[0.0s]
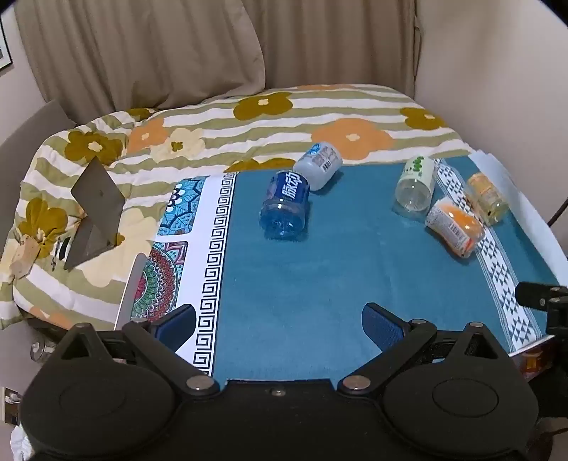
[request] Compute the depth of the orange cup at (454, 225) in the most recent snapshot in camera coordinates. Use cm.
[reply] 31.3
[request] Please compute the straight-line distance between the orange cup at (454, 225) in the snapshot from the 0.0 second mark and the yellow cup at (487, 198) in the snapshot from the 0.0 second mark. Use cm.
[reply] 11.6
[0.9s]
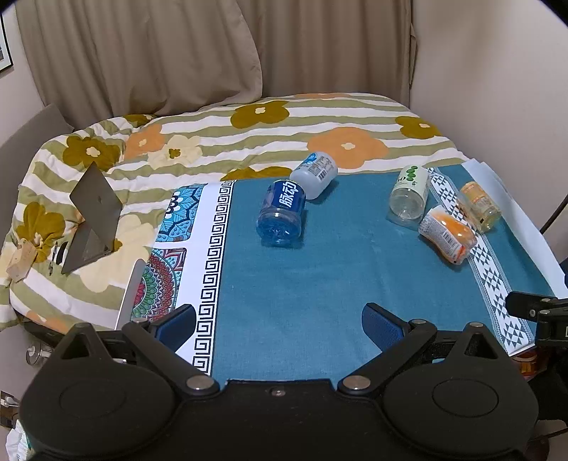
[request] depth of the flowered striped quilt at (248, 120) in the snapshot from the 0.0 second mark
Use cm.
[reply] 101.0
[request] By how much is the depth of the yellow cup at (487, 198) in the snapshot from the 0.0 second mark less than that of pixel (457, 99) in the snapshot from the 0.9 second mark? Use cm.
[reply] 54.0
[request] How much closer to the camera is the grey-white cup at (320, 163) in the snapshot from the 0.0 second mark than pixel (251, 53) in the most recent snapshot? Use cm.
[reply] 62.7
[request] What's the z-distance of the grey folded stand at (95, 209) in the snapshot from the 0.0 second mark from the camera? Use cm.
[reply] 61.4
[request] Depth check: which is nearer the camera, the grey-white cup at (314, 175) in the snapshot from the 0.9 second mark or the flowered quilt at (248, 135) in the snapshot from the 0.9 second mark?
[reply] grey-white cup
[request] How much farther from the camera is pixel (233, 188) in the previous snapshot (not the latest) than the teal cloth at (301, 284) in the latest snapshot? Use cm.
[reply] 11.8
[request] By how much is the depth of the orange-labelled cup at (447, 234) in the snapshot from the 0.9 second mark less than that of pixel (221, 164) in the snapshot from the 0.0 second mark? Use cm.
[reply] 53.5
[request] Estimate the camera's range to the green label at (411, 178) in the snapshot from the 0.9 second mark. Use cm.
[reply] 38.7
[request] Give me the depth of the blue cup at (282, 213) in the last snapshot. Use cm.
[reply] 36.1
